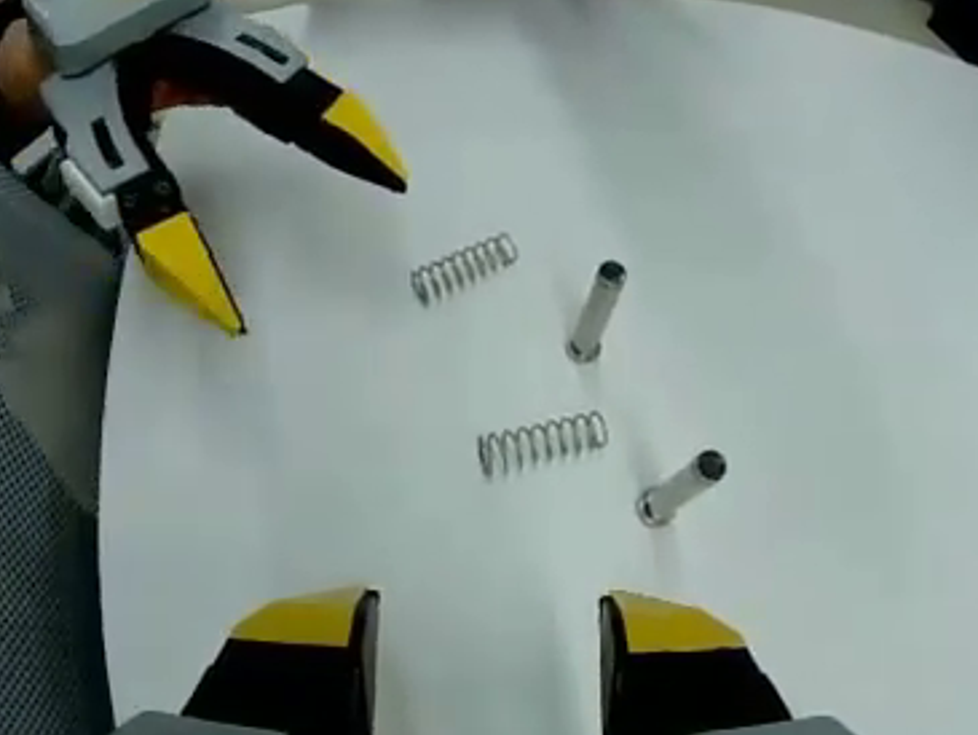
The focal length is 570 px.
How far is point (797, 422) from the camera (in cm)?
24.8
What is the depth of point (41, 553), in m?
0.192
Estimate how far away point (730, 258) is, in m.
0.295
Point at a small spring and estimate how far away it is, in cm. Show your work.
Position in the image: (566, 435)
Edge pixels: (481, 457), (605, 426)
Apparent size = sqrt((605 - 481)**2 + (457 - 426)**2) = 128 px
Actual size ~ 5.6 cm
Depth = focal length * actual size / apparent size = 570 * 5.6 / 128 = 24.9 cm
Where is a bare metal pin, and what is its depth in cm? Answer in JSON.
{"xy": [655, 508], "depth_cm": 21.4}
